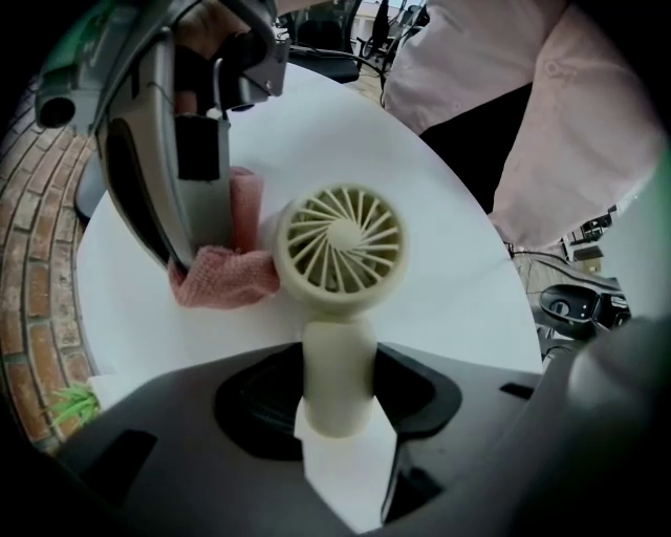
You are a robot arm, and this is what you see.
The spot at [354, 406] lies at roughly 7.1 cm from the camera.
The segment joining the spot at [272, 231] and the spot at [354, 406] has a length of 13.0 cm.
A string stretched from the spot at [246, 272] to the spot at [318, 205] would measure 5.0 cm.
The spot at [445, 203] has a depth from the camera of 13.2 cm.
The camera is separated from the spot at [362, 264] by 7.5 cm.
